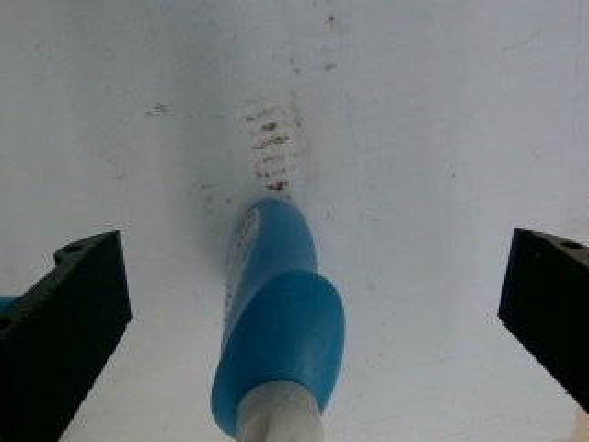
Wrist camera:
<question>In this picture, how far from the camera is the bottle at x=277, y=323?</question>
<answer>16.1 centimetres.</answer>
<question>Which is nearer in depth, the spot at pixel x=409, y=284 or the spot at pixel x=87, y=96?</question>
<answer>The spot at pixel x=87, y=96.</answer>
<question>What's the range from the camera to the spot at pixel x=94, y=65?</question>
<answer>27.1 centimetres.</answer>
